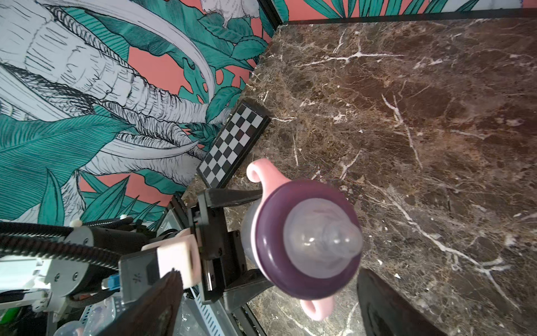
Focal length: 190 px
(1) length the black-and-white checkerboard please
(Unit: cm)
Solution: 28.0 cm
